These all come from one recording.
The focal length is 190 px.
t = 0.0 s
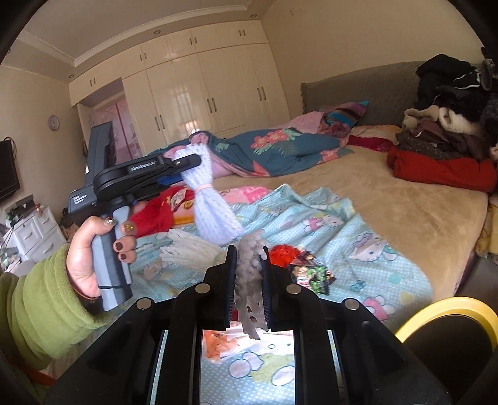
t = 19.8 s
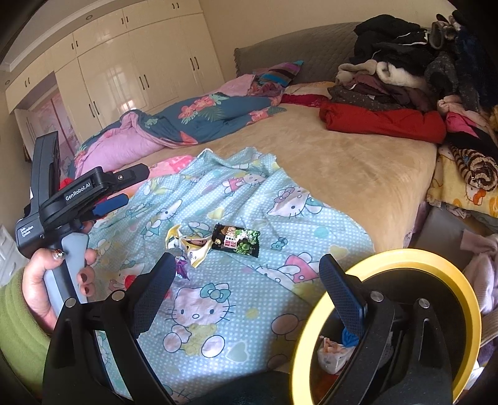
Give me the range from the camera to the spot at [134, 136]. 1020 mm.
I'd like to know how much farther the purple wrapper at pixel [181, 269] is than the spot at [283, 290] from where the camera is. 58 mm.
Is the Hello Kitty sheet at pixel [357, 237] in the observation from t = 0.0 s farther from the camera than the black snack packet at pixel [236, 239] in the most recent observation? Yes.
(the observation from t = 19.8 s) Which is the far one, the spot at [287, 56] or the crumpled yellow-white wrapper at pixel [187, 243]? The spot at [287, 56].
